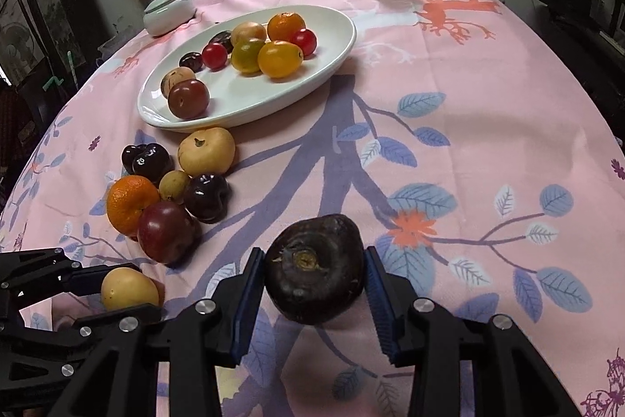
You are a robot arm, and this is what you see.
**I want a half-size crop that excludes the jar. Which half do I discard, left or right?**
left

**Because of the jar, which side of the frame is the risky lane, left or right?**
left

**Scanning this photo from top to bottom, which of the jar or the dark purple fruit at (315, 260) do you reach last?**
the dark purple fruit

